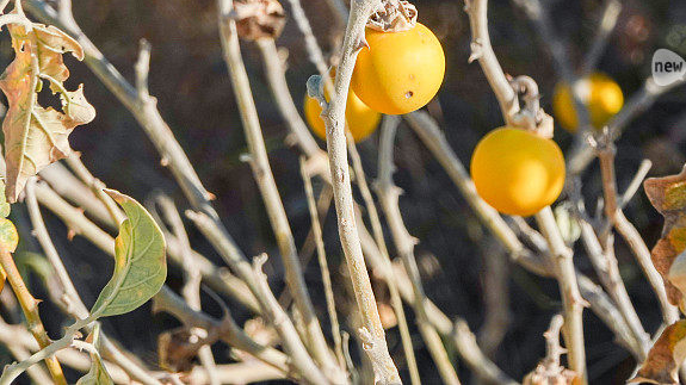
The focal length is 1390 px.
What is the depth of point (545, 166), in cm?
40.5
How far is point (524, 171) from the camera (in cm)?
39.9
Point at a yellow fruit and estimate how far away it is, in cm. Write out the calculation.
Position in the image: (518, 171)
Endpoints: (473, 154), (563, 187)
Span in the image = √((563 − 473)² + (187 − 154)²) = 96 px
Real span ≈ 2.8 cm
Depth = focal length × real span ÷ span in the image = 1390 × 2.8 ÷ 96 = 40.5 cm
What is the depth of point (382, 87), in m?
0.338
